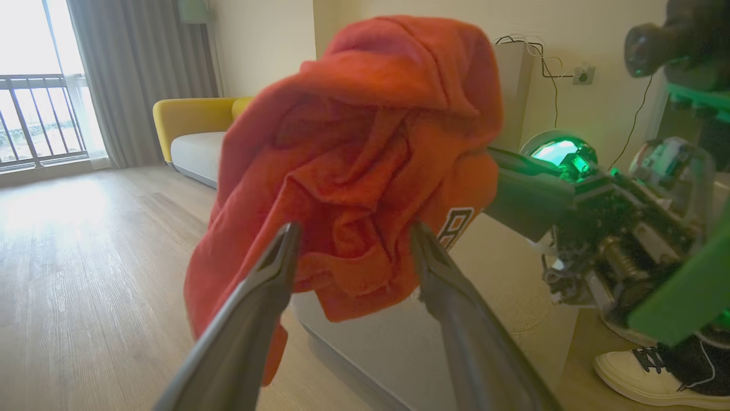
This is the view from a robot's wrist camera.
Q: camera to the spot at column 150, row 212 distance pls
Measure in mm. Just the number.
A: 1659
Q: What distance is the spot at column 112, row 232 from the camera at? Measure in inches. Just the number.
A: 55.6
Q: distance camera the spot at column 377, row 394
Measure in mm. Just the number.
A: 624
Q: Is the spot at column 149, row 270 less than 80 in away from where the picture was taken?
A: yes
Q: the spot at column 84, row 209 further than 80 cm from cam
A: yes
